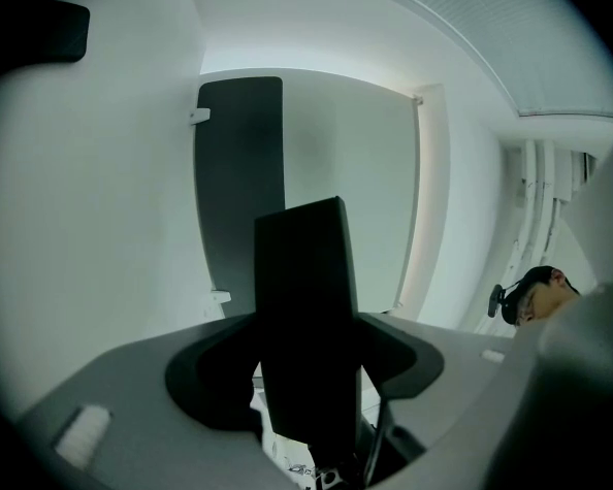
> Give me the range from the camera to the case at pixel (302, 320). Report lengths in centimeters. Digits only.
9.5
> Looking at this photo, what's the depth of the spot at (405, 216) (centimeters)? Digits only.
68.3
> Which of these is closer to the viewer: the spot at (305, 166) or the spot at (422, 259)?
spot at (305, 166)
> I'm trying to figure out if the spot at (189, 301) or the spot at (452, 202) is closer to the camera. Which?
spot at (189, 301)
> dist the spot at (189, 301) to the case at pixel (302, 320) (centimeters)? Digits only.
35.8
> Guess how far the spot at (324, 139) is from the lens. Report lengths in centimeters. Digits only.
50.7
